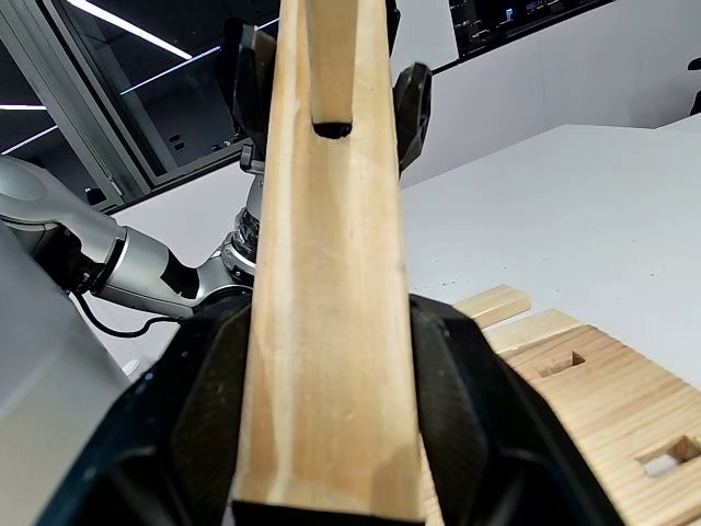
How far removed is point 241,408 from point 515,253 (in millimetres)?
462

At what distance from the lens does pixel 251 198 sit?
11.40 inches

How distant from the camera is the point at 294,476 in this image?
0.224 feet

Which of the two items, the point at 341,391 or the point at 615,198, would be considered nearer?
the point at 341,391

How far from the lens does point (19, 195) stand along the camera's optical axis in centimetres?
24.7

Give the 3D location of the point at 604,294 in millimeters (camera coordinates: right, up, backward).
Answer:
(265, -13, -339)

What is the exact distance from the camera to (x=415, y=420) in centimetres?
7.2

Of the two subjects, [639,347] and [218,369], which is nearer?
[218,369]

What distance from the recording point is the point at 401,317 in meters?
0.081

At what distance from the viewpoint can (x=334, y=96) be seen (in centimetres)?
9.2

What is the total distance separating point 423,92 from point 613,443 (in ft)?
0.763

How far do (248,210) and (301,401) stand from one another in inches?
9.98

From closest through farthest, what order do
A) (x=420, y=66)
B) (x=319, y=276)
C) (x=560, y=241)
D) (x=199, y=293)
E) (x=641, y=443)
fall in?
(x=319, y=276)
(x=420, y=66)
(x=641, y=443)
(x=199, y=293)
(x=560, y=241)

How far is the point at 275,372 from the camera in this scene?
0.250 ft

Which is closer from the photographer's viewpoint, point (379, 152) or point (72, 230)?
point (379, 152)

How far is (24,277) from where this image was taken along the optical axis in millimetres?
198

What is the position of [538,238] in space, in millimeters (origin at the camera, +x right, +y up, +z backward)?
(271, 60, -464)

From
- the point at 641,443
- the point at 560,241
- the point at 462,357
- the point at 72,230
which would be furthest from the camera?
the point at 560,241

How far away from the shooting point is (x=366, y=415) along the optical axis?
72mm

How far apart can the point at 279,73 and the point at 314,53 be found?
0.099 ft

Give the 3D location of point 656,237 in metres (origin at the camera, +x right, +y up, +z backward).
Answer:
(0.358, 0.050, -0.379)

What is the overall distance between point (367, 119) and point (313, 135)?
17 mm

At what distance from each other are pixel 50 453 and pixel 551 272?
1.521ft
